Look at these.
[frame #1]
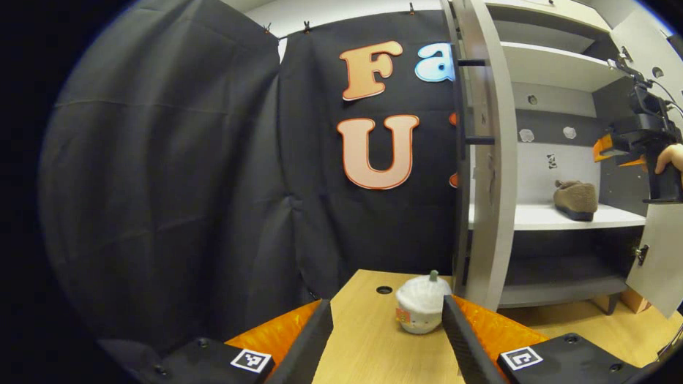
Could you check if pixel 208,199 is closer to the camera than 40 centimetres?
No.

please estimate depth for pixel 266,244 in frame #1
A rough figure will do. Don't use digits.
Ninety-seven centimetres.

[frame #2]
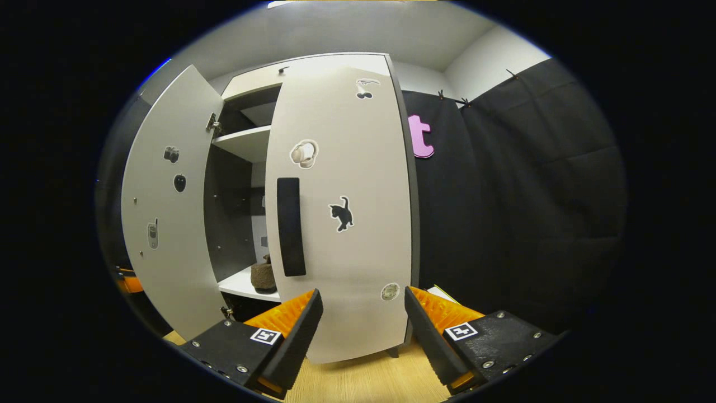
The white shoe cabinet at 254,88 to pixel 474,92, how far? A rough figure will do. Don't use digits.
One hundred seventy-one centimetres.

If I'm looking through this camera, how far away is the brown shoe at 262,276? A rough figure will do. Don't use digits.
Thirty-three centimetres.

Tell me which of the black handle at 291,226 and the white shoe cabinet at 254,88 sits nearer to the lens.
The black handle.

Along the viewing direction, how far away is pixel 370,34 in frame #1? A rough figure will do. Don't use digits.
Eighty-nine centimetres.

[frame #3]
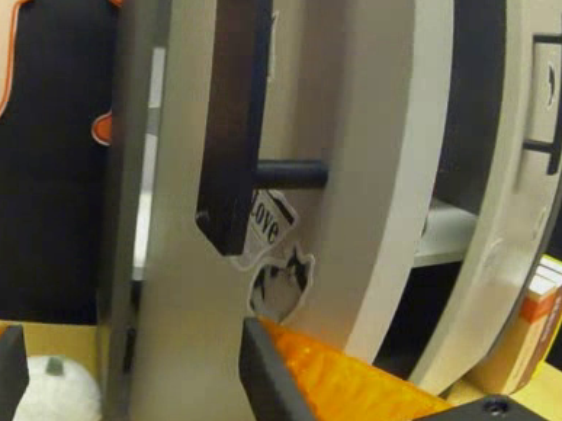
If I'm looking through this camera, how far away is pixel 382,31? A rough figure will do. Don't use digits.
Thirteen centimetres.

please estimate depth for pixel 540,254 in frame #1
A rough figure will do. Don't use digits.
Fifty-one centimetres.

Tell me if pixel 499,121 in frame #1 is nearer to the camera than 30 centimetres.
Yes.

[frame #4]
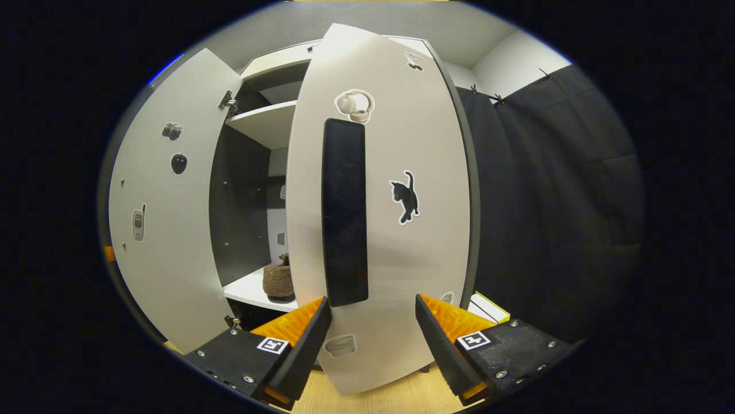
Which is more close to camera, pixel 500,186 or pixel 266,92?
Pixel 266,92.

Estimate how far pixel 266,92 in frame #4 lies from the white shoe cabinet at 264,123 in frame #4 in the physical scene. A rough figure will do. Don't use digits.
Seventeen centimetres.

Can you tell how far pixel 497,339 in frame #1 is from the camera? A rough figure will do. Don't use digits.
Seven centimetres.

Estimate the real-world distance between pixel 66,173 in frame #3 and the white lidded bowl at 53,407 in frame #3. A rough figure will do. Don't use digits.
Forty-five centimetres.

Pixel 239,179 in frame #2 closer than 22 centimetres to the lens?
No.

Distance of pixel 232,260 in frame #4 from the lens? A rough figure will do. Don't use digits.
Thirty-four centimetres.

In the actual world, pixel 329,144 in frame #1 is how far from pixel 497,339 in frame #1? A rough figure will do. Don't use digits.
One hundred three centimetres.

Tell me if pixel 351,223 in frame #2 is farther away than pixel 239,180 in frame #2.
No.

